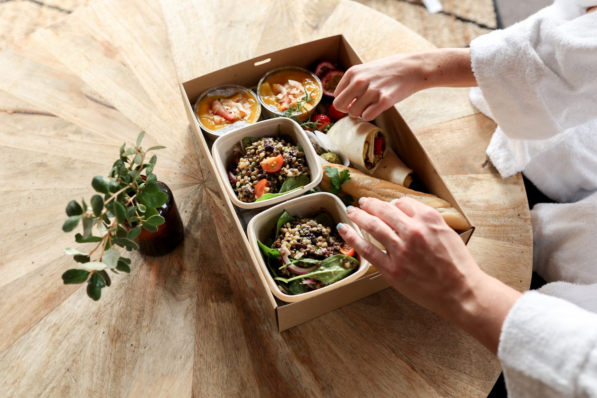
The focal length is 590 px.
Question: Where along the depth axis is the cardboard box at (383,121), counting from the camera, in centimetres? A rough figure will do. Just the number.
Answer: 99

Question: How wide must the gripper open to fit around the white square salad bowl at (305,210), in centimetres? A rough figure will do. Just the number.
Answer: 14

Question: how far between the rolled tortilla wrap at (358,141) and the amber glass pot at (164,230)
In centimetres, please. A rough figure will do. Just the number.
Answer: 33

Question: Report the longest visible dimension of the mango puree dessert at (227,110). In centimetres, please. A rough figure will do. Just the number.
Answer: 10

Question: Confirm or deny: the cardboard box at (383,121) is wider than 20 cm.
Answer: yes

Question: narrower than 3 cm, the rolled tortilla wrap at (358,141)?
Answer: no

